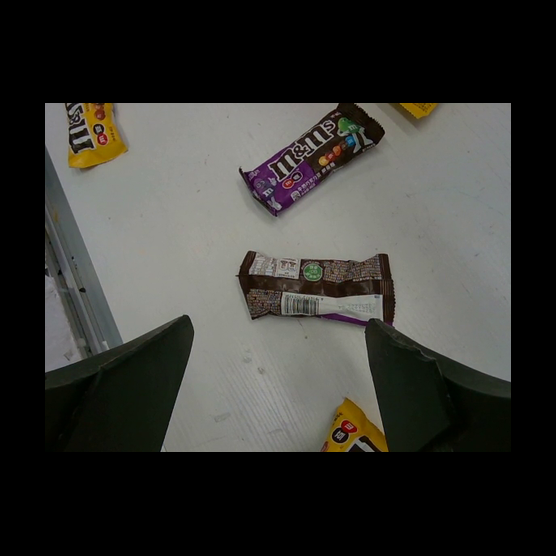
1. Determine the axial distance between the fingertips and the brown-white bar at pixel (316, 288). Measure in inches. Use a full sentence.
The approach depth from the fingertips to the brown-white bar at pixel (316, 288) is about 3.4 in.
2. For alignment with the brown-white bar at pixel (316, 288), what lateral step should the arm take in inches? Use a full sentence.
I need to move sideways to line up with the brown-white bar at pixel (316, 288), and the move is 1.0 in right.
